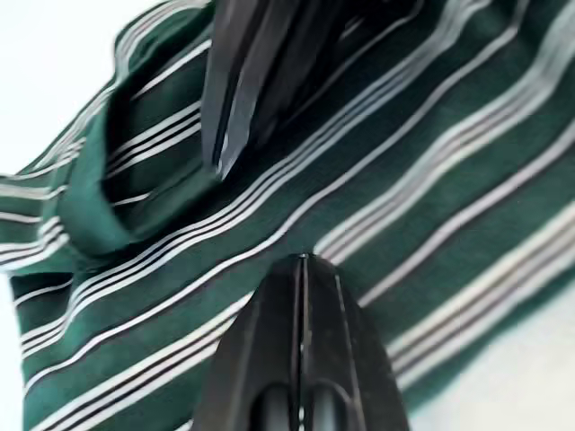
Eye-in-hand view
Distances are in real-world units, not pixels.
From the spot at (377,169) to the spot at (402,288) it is four centimetres.
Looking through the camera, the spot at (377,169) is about ten centimetres away.
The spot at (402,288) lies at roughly nine centimetres from the camera.
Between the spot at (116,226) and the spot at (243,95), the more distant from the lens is the spot at (116,226).
